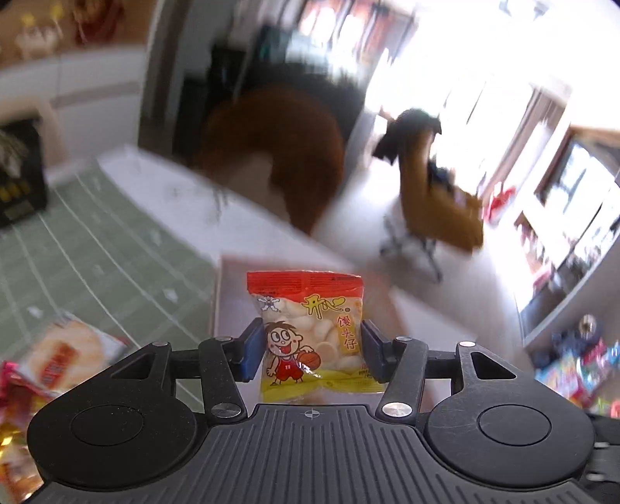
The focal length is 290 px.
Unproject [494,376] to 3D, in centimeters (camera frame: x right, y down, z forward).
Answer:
(5.8, 3.8, 7.2)

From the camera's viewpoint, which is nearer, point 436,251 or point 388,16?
point 436,251

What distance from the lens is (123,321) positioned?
0.812 ft

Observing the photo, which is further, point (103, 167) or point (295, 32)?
point (295, 32)

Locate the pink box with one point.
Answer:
[233, 279]

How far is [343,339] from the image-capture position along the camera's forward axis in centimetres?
13.6

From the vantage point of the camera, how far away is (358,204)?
243.4cm

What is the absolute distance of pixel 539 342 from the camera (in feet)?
5.19

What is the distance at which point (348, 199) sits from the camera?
2.44m

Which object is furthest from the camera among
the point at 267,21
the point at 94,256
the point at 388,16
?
the point at 388,16

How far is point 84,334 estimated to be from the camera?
0.20 m

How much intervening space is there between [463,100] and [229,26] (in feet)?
11.08

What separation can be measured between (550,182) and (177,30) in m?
4.50

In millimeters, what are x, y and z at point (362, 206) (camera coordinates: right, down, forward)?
(448, -425, 2430)

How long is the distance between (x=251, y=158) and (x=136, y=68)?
0.73 meters

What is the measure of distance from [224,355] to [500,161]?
15.210 ft

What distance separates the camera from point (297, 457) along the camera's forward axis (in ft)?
0.15

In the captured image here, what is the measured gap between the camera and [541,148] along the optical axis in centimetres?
274.8
